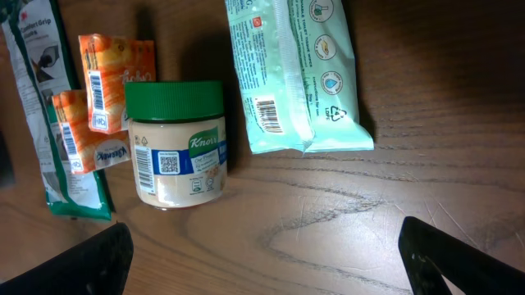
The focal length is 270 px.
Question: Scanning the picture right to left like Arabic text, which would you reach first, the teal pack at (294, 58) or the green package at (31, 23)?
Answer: The teal pack

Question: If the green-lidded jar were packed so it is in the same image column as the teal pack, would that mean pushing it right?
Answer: Yes

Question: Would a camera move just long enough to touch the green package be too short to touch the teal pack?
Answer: No

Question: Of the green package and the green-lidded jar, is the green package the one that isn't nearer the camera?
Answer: Yes

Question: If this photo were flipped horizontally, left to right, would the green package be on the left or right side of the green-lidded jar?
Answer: Right

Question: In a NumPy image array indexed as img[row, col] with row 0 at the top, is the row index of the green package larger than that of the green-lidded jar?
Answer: No

